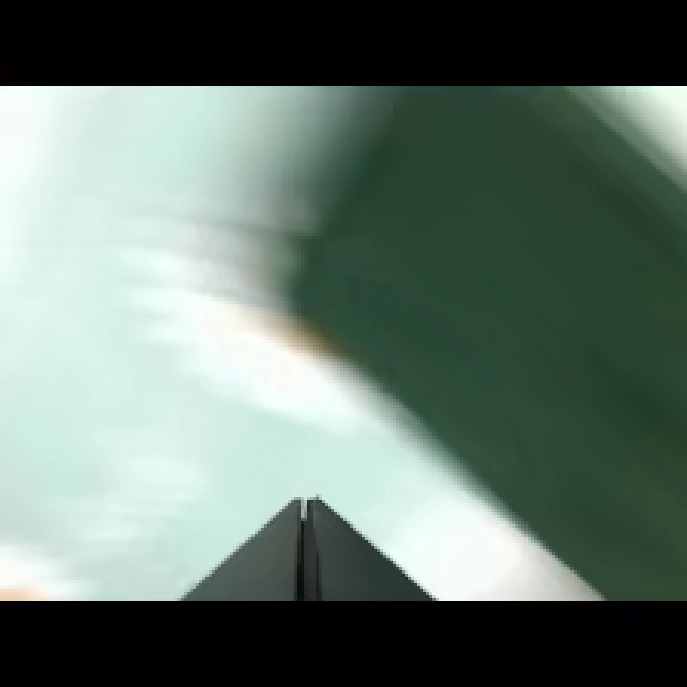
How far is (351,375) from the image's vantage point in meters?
0.40

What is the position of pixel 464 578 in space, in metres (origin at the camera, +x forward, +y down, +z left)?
(0.435, 0.122, -0.103)

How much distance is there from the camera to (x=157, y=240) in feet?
1.31

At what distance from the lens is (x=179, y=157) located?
15.02 inches

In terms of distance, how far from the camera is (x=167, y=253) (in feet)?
1.31

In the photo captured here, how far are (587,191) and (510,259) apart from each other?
0.05 meters

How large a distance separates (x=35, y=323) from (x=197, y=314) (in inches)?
4.10

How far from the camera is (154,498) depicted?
45.9 centimetres

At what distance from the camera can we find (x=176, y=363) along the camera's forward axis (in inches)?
16.61

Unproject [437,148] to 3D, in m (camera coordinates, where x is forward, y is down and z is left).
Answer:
(0.354, -0.117, -0.070)

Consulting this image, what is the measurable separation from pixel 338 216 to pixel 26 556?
0.32 meters

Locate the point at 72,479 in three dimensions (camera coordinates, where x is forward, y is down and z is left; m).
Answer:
(0.468, 0.065, 0.150)

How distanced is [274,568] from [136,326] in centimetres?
29.7

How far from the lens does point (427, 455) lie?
1.347 ft

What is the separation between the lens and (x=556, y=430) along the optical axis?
0.39 metres

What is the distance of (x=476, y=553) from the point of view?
43.2 centimetres

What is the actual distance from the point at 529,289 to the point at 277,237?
0.448 ft

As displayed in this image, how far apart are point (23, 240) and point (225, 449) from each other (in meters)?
0.17
